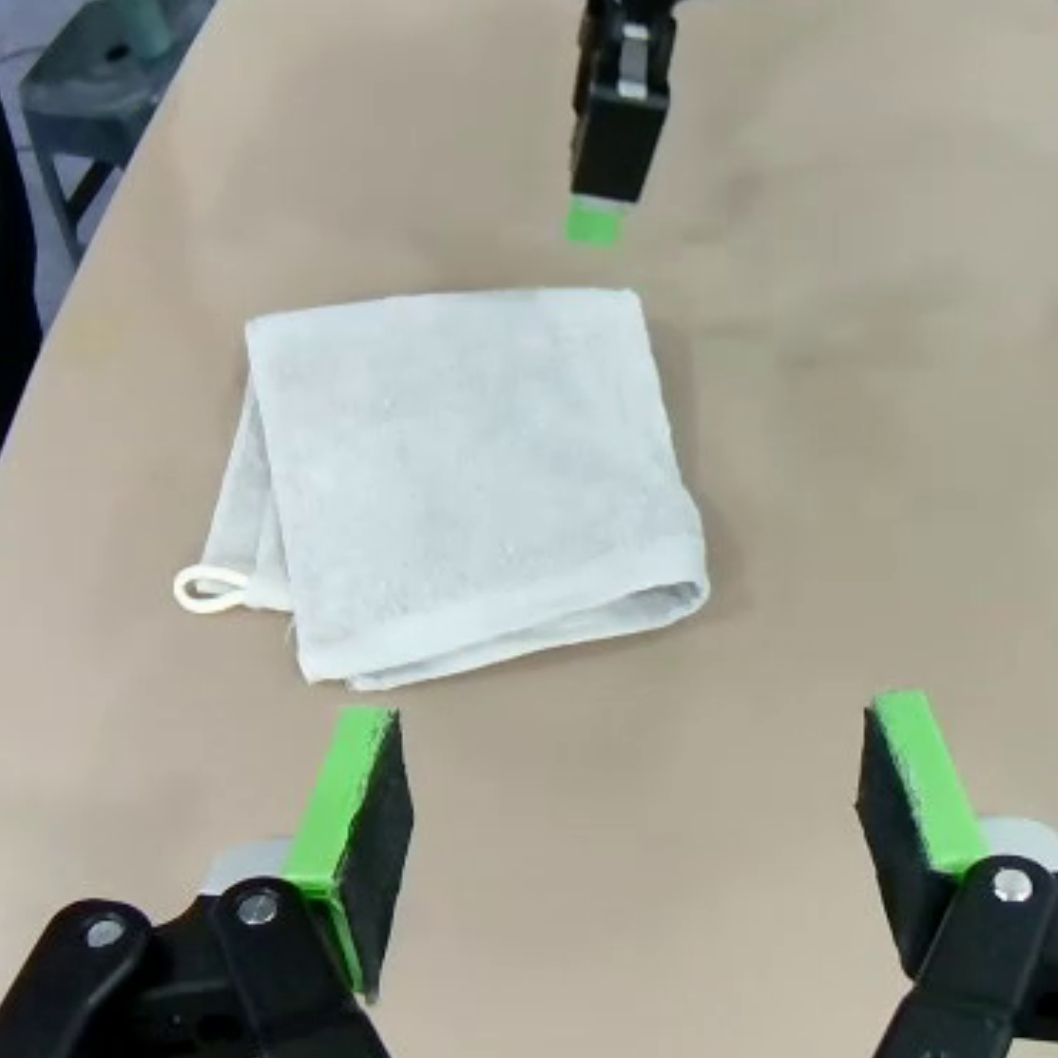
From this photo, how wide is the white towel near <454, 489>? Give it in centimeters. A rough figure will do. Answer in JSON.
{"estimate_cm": 22}
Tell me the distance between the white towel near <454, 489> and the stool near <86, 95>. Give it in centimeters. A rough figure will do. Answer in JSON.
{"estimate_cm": 112}
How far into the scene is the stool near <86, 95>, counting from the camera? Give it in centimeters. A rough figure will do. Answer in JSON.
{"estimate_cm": 121}
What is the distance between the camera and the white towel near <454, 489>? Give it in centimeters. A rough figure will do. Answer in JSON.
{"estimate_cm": 47}
